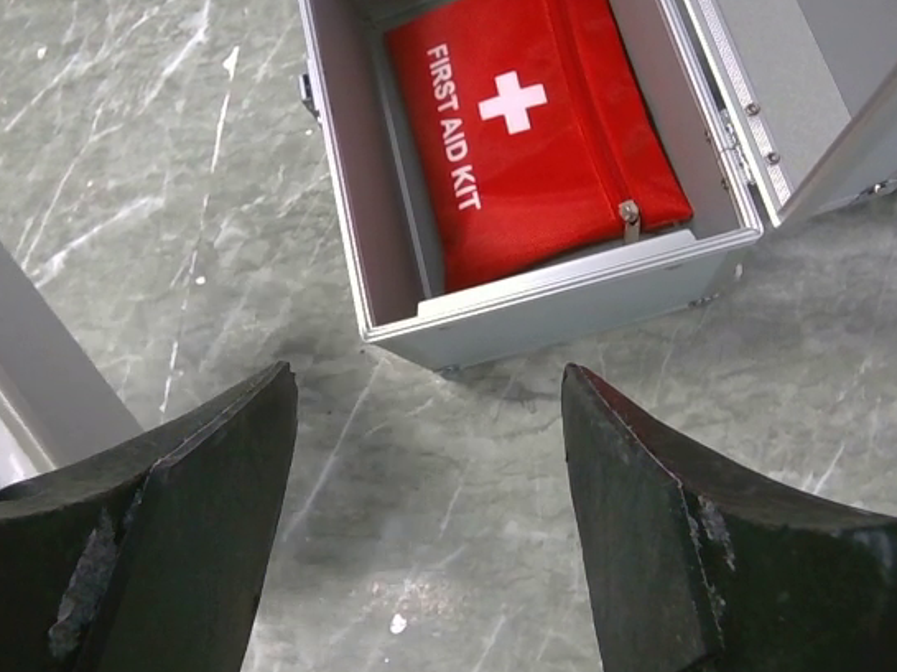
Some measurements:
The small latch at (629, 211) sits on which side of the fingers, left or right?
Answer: Right
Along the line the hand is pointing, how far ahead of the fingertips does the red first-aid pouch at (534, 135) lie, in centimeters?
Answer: 21.0 centimeters
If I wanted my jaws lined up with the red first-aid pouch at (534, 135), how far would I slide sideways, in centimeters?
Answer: 4.9 centimeters to the right
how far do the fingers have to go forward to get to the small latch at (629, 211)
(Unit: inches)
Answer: 6.2 inches
